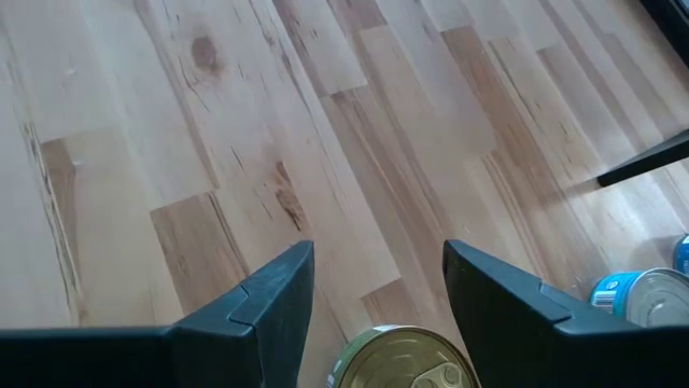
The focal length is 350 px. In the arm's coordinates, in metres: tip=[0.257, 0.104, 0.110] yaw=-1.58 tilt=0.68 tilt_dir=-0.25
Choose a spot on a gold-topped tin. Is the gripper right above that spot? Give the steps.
Gold-topped tin: at (409, 361)
Going straight down, the gripper lands at: (331, 280)
Offset right in the image ≈ 0.039 m
Offset up in the image ≈ -0.045 m
Image right, in the arm's axes = (cos(yaw), sin(yaw)) = (cos(-1.58), sin(-1.58)) = (-0.009, -1.000)
Image up, in the arm's axes = (-sin(yaw), cos(yaw)) = (1.000, -0.009)
Move = offset right * image right + offset up * image up = 0.039 * (-0.009, -1.000) + (-0.045) * (1.000, -0.009) = (-0.045, -0.039) m
Goal = tip + move = (0.257, 0.104) + (-0.045, -0.039) = (0.212, 0.065) m
Distance to move = sqrt((-0.045)^2 + (-0.039)^2) = 0.060 m
Lined up (within 0.02 m)? 0.060 >= 0.02, so no
